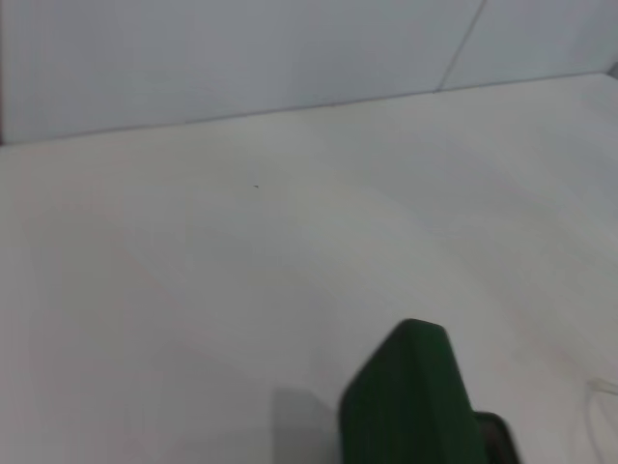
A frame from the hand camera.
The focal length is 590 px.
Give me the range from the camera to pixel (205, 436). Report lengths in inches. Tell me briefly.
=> Approximately 8.6 inches.
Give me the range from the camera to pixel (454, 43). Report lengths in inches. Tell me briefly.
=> Approximately 18.9 inches.
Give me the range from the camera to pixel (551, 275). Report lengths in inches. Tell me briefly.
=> Approximately 14.7 inches.
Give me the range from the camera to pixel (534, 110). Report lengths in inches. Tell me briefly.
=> Approximately 22.2 inches.
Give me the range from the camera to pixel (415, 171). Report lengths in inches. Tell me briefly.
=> Approximately 16.2 inches.
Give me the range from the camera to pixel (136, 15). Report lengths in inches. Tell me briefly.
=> Approximately 11.4 inches.
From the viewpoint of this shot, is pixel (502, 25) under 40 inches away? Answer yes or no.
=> yes
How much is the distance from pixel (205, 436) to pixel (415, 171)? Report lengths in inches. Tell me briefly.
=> Just about 10.0 inches.
